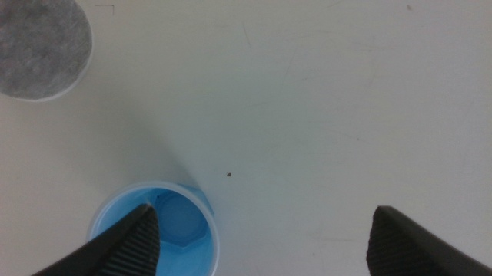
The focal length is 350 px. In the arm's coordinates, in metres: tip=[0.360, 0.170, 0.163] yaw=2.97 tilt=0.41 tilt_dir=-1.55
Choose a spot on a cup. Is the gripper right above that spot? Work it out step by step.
Cup: pixel (181, 222)
Going straight down, the gripper lands at: (270, 187)
Offset right in the picture ≈ -0.068 m
Offset up in the picture ≈ -0.026 m
Picture right, in the arm's axes = (cos(yaw), sin(yaw)) = (cos(2.97), sin(2.97)) = (-0.985, 0.171)
Picture up, in the arm's axes = (-sin(yaw), cos(yaw)) = (-0.171, -0.985)
Move = offset right × picture right + offset up × picture up = -0.068 × (-0.985, 0.171) + (-0.026) × (-0.171, -0.985) = (0.071, 0.014) m
Target = tip + move = (0.360, 0.170) + (0.071, 0.014) = (0.431, 0.184) m
Distance to move = √(0.071² + 0.014²) = 0.072 m
Lined up (within 0.02 m)? 0.072 ≥ 0.02, so no
